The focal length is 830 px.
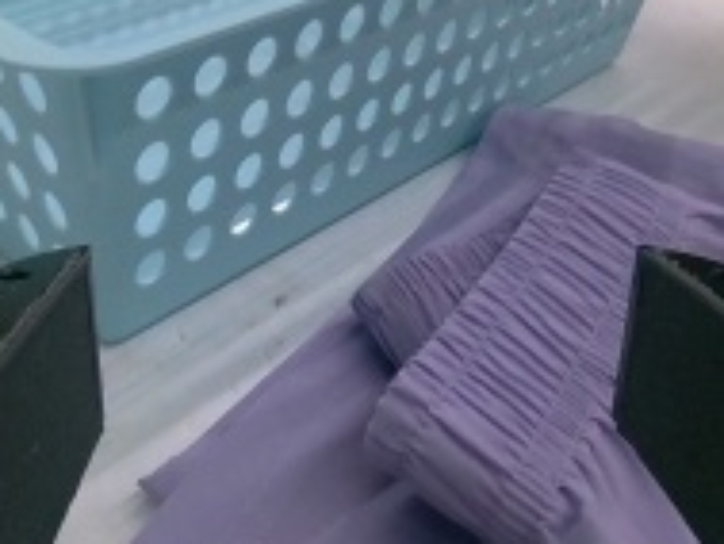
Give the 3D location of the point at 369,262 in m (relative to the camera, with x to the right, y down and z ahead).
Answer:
(0.002, -0.003, 0.248)

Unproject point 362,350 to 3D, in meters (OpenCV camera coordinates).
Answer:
(-0.001, 0.020, 0.213)

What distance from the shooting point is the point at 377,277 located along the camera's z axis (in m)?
0.208

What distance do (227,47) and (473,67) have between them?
0.115 meters

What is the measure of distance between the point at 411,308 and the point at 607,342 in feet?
0.147

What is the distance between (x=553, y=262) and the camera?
8.35 inches

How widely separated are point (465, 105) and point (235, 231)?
0.329 feet

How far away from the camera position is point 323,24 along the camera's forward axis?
0.196 m

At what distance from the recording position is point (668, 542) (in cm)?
16.2

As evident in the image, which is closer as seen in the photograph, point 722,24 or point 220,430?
point 220,430

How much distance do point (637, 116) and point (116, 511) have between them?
0.868ft

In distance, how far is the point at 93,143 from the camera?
6.37 inches

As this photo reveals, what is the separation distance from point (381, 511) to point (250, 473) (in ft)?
0.095

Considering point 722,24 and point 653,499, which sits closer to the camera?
point 653,499

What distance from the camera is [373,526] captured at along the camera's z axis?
0.568 feet

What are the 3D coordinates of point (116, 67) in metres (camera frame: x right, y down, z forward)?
(-0.046, -0.038, 0.153)

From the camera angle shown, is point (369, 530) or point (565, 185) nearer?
point (369, 530)

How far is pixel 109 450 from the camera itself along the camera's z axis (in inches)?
7.22

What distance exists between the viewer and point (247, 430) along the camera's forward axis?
0.185 meters

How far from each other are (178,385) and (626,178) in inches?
5.38

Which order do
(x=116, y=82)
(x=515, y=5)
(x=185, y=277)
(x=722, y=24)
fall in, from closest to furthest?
(x=116, y=82), (x=185, y=277), (x=515, y=5), (x=722, y=24)

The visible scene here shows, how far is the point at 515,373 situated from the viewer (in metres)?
0.179

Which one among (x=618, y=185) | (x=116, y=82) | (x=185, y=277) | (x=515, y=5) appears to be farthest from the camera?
(x=515, y=5)
